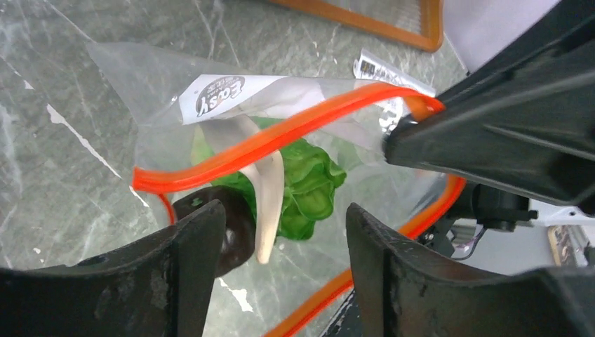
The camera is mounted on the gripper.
I'd like the distance from the camera to the point at 563,186. In millimeters, please. Answer in a sentence.
Along the camera's viewing axis, the point at 563,186 is 122 millimetres out.
Camera-to-point at 173,315 range in millimeters? Answer in a sentence.
The point at 173,315 lies at roughly 89 millimetres from the camera.
Which one is farther, camera-wise: the point at 495,217 or the point at 176,269? Answer in a sentence.
In terms of distance to the camera, between the point at 495,217 and the point at 176,269 the larger belongs to the point at 495,217.
Using depth, how far is the point at 173,315 from the point at 535,156 in millimeters? Answer in a sentence.
The Euclidean distance from the point at 173,315 to the point at 535,156 measures 144 millimetres.
What distance is the point at 118,91 from the camera at in millimeters? Answer in a sentence.
Looking through the camera, the point at 118,91 is about 336 millimetres away.
what is distance of the point at 535,156 to the camera
In millimeters, please. Answer in a sentence.
Judging by eye, the point at 535,156 is 120 millimetres from the camera.
What distance separates the point at 568,36 from the camera in millimeters? Answer in a sentence.
The point at 568,36 appears at a camera distance of 100 millimetres.
